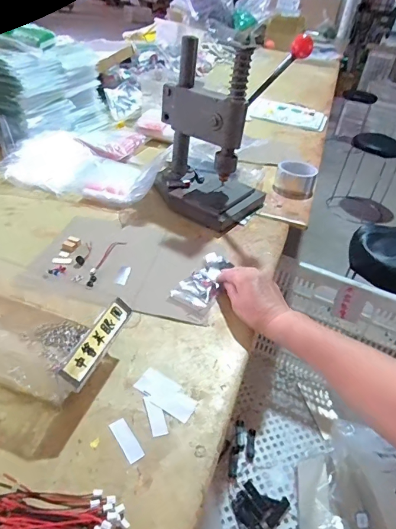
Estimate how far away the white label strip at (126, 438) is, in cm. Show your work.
Edge pixels: (115, 421), (138, 461)
Physical span ~ 4.6 cm
Span in the image = sqrt((138 - 115)**2 + (461 - 421)**2) = 46 px
Focal length ~ 380 px
Distance = focal length * physical span / span in the image = 380 * 4.6 / 46 = 38.0 cm
